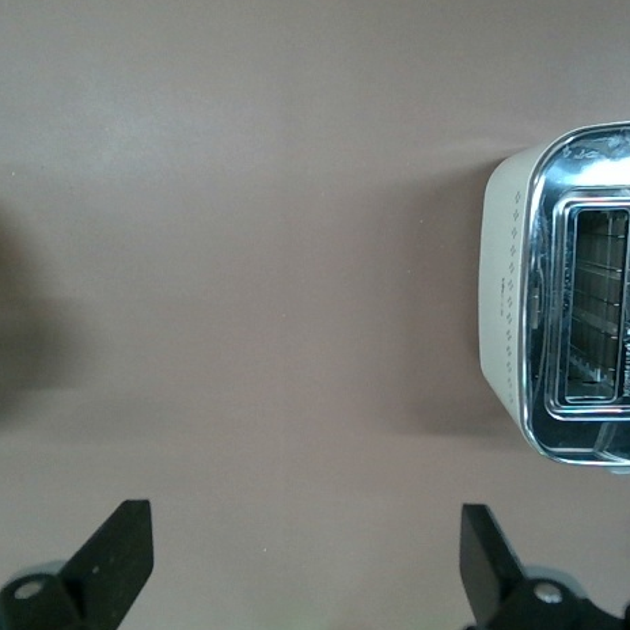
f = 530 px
Input: Where does the toaster at <611, 273> sit, left or right, with respect to the gripper?
Output: right
Input: The toaster at <611, 273>: how far in front of the fingers, along the direction the hand points? [cm] Round it. Digits only.
Output: 24
